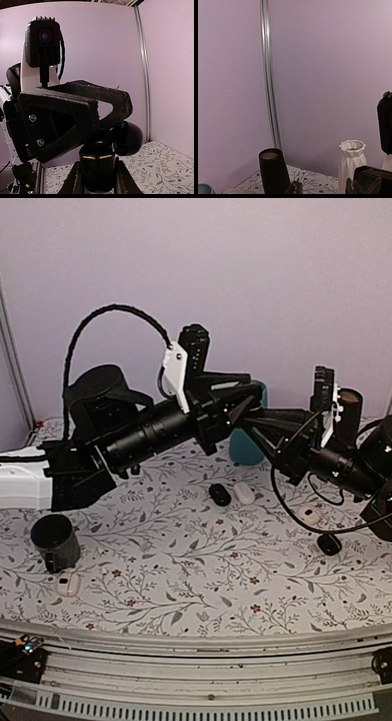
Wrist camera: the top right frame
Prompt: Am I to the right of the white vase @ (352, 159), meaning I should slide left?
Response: no

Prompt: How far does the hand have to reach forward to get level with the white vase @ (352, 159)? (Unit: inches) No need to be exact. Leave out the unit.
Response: 11

